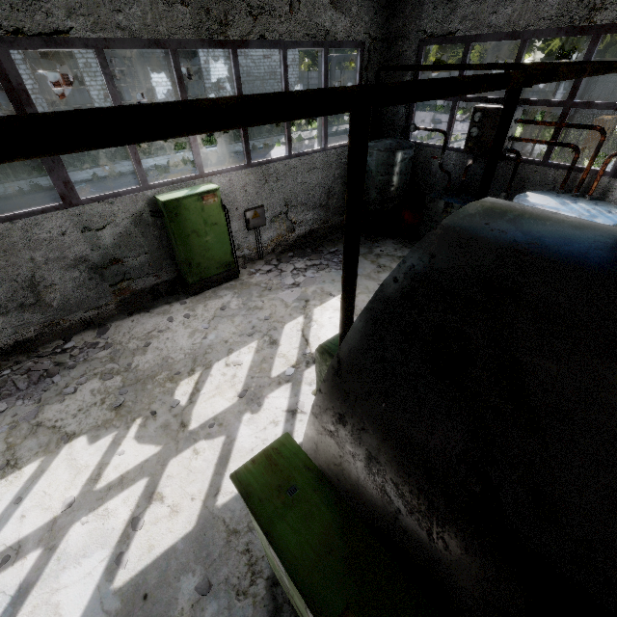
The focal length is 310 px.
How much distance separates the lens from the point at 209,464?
182 inches

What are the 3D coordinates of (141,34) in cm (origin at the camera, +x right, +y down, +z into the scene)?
(-296, -486, 546)

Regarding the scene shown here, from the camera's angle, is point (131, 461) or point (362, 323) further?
point (131, 461)

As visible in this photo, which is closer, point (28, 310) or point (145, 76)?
point (28, 310)

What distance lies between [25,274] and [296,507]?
702 centimetres

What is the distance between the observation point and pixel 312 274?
8.66 metres

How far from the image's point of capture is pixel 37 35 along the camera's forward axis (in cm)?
472

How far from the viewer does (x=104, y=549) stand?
3.85m

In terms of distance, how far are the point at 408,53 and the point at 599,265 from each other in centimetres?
972

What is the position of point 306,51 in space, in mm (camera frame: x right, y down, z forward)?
(-426, -45362, 54469)

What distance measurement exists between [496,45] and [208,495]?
48.9 m

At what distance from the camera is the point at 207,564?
12.1 ft

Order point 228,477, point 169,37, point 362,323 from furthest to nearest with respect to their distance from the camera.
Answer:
point 169,37, point 228,477, point 362,323

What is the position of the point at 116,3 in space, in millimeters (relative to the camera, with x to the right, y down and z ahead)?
(-3176, -5038, 5094)

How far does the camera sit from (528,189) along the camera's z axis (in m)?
7.75

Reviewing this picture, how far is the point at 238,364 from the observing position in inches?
241

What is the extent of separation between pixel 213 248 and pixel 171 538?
5938 mm

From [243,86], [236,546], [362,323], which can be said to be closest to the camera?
[362,323]

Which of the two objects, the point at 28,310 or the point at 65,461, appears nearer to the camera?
the point at 65,461

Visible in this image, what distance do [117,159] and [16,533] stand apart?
917 inches

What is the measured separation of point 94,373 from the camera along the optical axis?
6078 mm

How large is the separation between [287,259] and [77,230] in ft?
16.8

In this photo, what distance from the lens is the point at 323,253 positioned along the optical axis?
9656 millimetres
